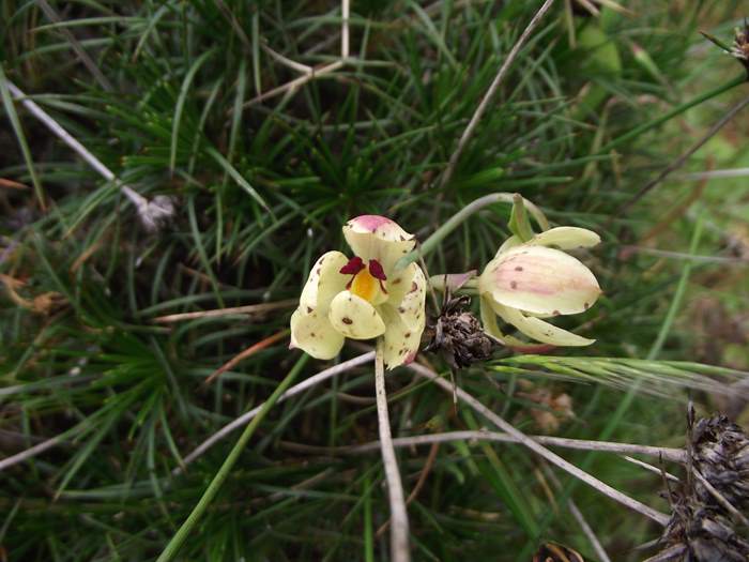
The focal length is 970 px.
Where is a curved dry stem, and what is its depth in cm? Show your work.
Location: (541, 449)
Edges: (409, 365), (663, 526)
Size in the image = √((663 − 409)² + (526 − 365)²) = 301 px
Actual size ≈ 6.1 cm
Depth = focal length × actual size ÷ size in the image = 970 × 6.1 ÷ 301 = 19.7 cm
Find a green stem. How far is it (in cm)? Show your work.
Location: (462, 217)
Edges: (395, 266), (526, 199)
Size in the image = √((526 − 395)² + (266 − 199)²) = 147 px
Actual size ≈ 3.2 cm
Depth = focal length × actual size ÷ size in the image = 970 × 3.2 ÷ 147 = 21.1 cm
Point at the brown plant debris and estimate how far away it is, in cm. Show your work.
Location: (459, 334)
Edges: (445, 293), (473, 362)
Size in the image = √((473 − 445)² + (362 − 293)²) = 74 px
Actual size ≈ 1.5 cm
Depth = focal length × actual size ÷ size in the image = 970 × 1.5 ÷ 74 = 19.7 cm
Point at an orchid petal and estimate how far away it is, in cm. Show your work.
Location: (539, 282)
Edges: (482, 274), (600, 291)
Size in the image = √((600 − 482)² + (291 − 274)²) = 119 px
Actual size ≈ 2.4 cm
Depth = focal length × actual size ÷ size in the image = 970 × 2.4 ÷ 119 = 19.6 cm
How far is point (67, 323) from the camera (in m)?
0.261
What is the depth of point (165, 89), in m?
0.255
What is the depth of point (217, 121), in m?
0.264
